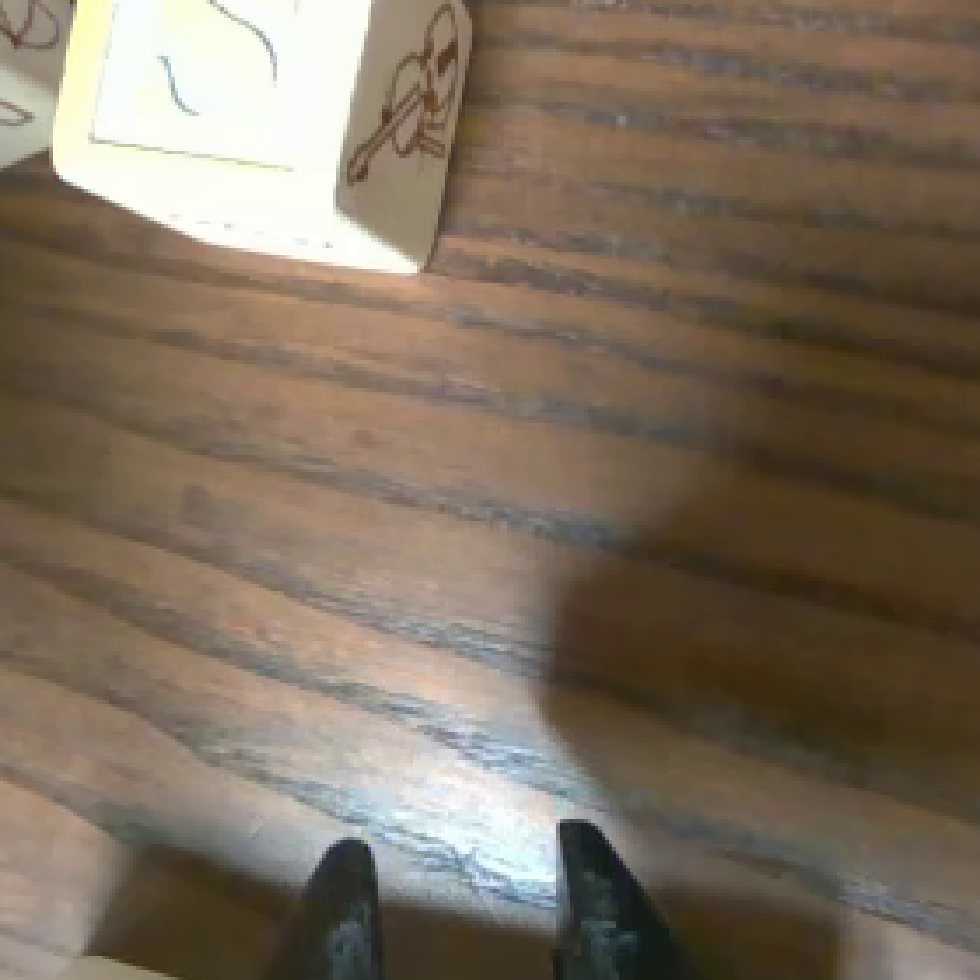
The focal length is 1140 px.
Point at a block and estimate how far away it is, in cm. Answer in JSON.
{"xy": [271, 29], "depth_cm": 10.1}
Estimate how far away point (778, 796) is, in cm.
11.8
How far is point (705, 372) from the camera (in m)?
0.12
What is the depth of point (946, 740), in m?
0.11
